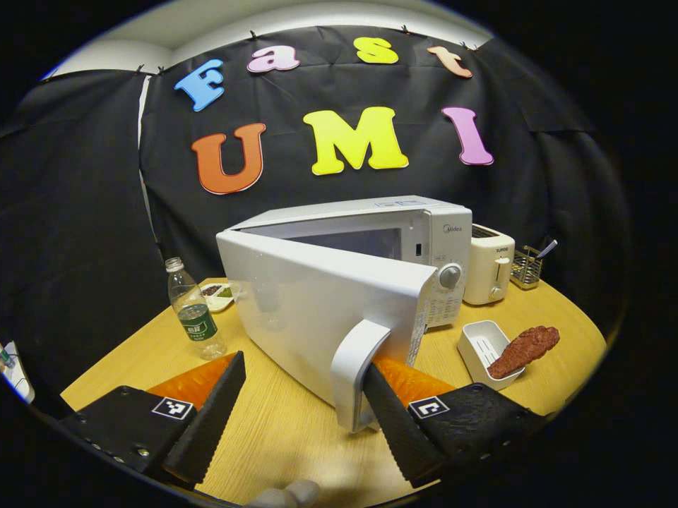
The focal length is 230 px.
Q: Depth estimate for the spot at pixel column 318, row 281, please.
A: The spot at pixel column 318, row 281 sits about 0.162 m away.
Q: How far are the spot at pixel column 262, row 395 and the spot at pixel column 322, row 418 from each other?
A: Somewhere around 0.098 m.
Q: Which is farther away in this picture, the spot at pixel column 322, row 418 or the spot at pixel column 262, row 395?
A: That would be the spot at pixel column 262, row 395.
Q: For this photo, is the spot at pixel column 132, row 218 or the spot at pixel column 358, row 346 closer to the camera?
A: The spot at pixel column 358, row 346, by the look of it.
Q: Depth to the spot at pixel column 206, row 241, please.
A: Approximately 0.728 m.
Q: What's the as-the-crow-flies distance from the spot at pixel column 358, row 346 to the spot at pixel column 206, row 241?
A: They're about 0.792 m apart.
Q: Compute the depth of the spot at pixel column 438, row 130 in camera coordinates.
A: I'd say 0.658 m.
